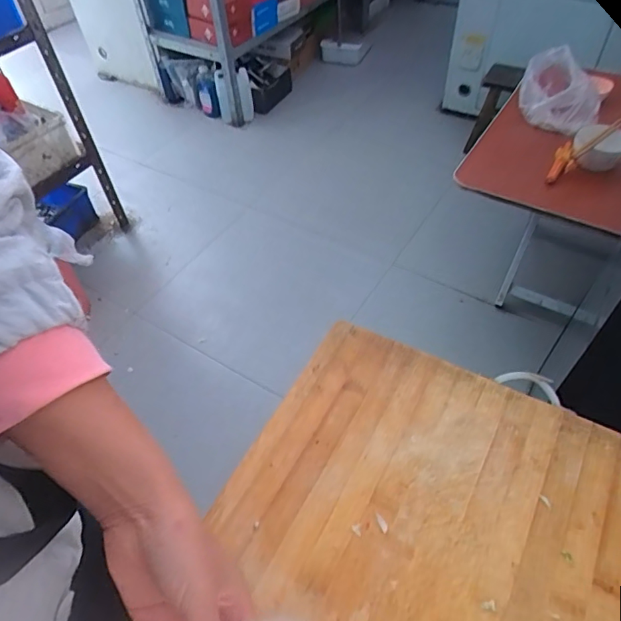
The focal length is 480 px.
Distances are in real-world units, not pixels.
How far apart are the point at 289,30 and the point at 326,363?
224.6 cm

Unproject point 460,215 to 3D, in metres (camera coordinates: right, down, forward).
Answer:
(0.473, -0.299, 1.514)

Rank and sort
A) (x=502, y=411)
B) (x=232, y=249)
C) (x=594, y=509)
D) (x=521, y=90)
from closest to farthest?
(x=594, y=509) → (x=502, y=411) → (x=521, y=90) → (x=232, y=249)

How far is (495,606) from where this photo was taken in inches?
12.56

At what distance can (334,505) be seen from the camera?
1.201ft

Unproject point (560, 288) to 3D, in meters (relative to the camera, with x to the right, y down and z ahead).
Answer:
(0.923, -0.079, 1.766)

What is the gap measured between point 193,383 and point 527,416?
1.12 metres

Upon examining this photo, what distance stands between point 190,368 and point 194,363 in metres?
0.02

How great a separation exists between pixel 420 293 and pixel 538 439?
46.21 inches

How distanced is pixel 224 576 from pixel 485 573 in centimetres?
18.0

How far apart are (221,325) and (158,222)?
0.56 m

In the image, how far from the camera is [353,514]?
362 mm

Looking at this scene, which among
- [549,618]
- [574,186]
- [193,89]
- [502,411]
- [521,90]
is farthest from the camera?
[193,89]

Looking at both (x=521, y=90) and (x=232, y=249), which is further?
(x=232, y=249)

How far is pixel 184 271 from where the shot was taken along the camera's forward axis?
159.6cm

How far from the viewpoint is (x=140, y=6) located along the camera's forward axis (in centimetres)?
197.4

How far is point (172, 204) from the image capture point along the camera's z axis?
1737 millimetres

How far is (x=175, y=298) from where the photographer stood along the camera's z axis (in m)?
1.50

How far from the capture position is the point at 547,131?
4.097 ft

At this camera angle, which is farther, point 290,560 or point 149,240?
point 149,240

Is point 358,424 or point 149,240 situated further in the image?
point 149,240

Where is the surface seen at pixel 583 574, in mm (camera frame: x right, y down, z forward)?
(186, 180, 327)

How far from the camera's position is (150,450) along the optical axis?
0.940 ft
